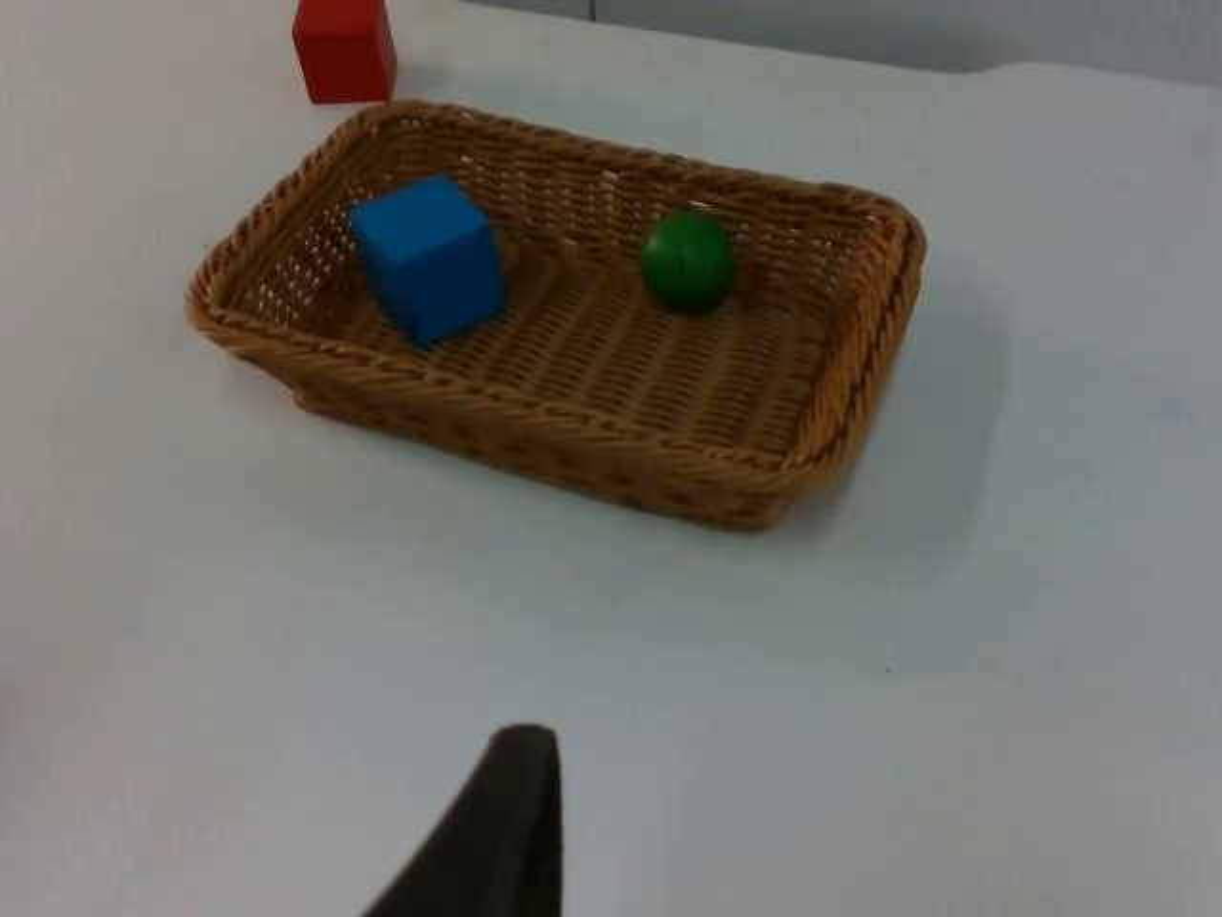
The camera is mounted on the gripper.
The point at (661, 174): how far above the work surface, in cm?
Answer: 6
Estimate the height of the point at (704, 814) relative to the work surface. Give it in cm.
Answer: 0
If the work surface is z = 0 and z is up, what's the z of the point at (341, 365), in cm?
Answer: 6
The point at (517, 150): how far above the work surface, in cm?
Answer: 6
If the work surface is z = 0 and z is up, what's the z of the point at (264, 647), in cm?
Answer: 0
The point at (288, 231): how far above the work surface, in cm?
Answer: 5
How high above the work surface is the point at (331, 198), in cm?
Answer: 5
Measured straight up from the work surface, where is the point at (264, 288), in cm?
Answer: 4
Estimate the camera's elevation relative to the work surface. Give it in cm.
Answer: 38
